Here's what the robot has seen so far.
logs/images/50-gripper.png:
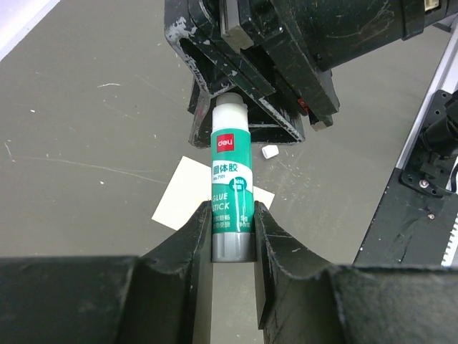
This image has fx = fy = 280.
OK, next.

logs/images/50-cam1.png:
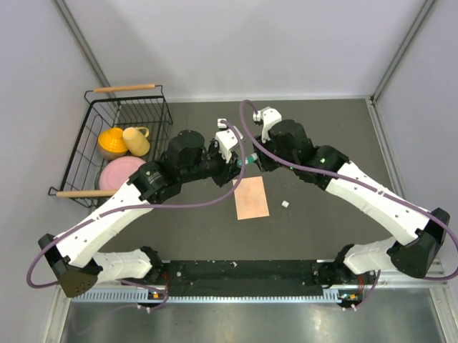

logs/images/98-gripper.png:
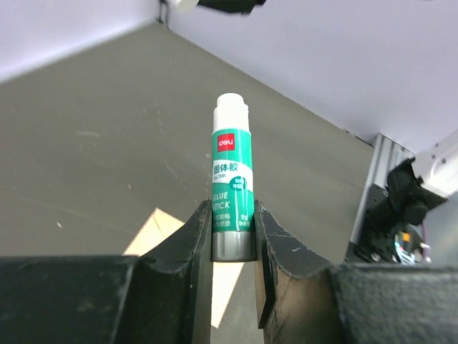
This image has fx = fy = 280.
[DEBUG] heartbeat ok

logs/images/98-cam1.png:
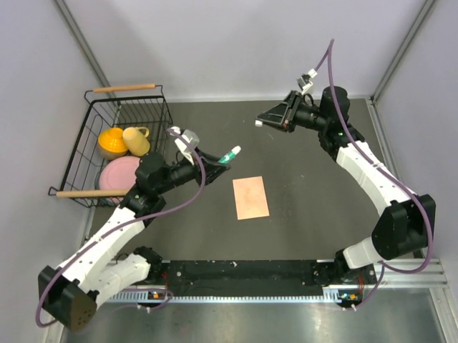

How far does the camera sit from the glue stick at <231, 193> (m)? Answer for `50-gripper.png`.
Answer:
Depth: 0.126 m.
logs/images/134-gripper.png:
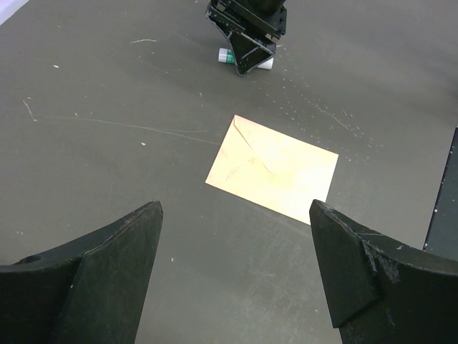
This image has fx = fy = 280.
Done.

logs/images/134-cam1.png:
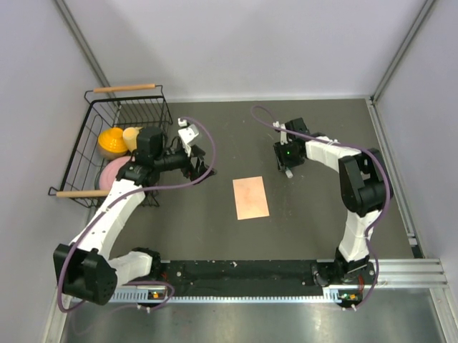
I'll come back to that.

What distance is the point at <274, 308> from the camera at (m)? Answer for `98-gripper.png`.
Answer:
Roughly 0.073 m.
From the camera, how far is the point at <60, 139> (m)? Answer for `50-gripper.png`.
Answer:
Somewhere near 0.468 m.
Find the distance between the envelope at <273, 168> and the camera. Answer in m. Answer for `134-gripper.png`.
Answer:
It's about 0.390 m away.
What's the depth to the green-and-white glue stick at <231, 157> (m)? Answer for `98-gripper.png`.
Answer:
Its depth is about 0.133 m.
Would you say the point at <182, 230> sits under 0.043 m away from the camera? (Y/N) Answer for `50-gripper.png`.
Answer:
N
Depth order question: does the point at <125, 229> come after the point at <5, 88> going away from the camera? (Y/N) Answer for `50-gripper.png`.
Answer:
N
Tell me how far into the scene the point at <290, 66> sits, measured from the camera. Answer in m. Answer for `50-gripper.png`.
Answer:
0.103 m or so.
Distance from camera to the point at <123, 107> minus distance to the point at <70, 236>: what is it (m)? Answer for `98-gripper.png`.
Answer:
By about 0.179 m.
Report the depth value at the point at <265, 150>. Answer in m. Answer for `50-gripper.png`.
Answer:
That's 0.455 m.
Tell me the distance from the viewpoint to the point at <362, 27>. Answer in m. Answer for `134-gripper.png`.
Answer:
Close to 0.496 m.
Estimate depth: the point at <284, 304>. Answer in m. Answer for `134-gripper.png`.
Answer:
0.335 m from the camera.
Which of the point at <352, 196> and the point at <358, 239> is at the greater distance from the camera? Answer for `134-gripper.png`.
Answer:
The farther one is the point at <352, 196>.
